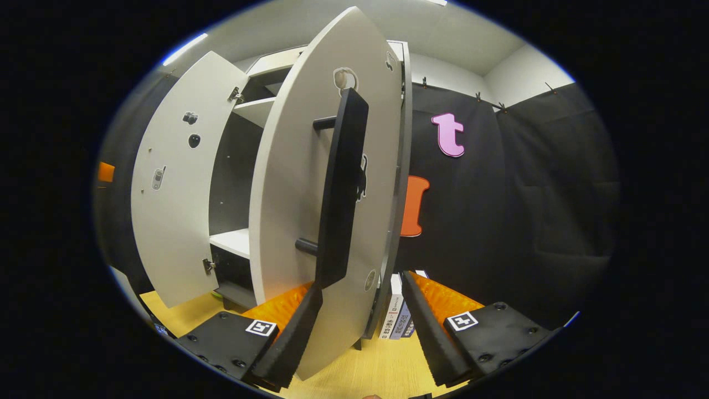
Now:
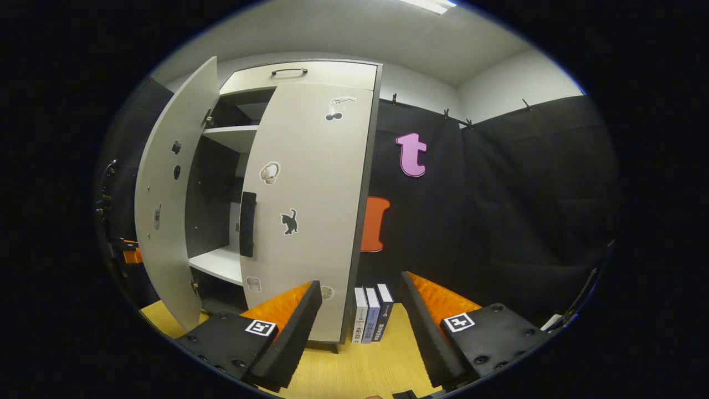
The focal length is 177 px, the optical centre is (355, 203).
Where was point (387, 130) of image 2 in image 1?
[422, 110]
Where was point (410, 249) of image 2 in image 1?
[450, 236]
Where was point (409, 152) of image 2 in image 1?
[445, 131]
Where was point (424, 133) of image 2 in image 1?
[459, 114]
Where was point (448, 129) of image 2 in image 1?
[483, 112]
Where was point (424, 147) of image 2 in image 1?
[461, 127]
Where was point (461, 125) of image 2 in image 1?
[494, 108]
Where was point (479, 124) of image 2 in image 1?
[511, 108]
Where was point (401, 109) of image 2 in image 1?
[434, 91]
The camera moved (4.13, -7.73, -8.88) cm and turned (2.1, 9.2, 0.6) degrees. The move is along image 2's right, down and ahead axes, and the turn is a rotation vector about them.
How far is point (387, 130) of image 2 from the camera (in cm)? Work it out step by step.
Same point in image 1: (422, 110)
Lens distortion: too large to triangulate
Depth by eye ≈ 100.6 cm
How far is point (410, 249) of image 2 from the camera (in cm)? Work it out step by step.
Same point in image 1: (450, 236)
Lens distortion: too large to triangulate
Depth by eye ≈ 95.0 cm
